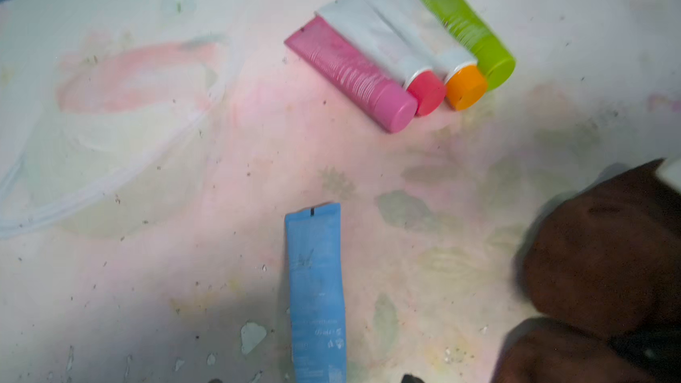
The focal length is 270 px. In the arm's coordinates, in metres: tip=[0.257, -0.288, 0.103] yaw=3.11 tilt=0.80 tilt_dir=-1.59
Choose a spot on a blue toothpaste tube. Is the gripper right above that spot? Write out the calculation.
Blue toothpaste tube: pixel (316, 305)
Where the gripper would land: (317, 353)
Offset right in the picture ≈ 0.000 m
Offset up in the picture ≈ 0.026 m
Picture right, in the arm's axes = (cos(yaw), sin(yaw)) = (cos(3.11), sin(3.11)) = (-1.000, 0.032)
Picture up, in the arm's axes = (-sin(yaw), cos(yaw)) = (-0.032, -1.000)
Move = offset right · picture right + offset up · picture up = 0.000 · (-1.000, 0.032) + 0.026 · (-0.032, -1.000) = (-0.001, -0.026) m
New position = tip + move = (0.257, -0.288) + (-0.001, -0.026) = (0.256, -0.314) m
Distance to move = √((-0.001)² + (-0.026)²) = 0.026 m
Lined up (within 0.02 m)? 0.026 ≥ 0.02, so no
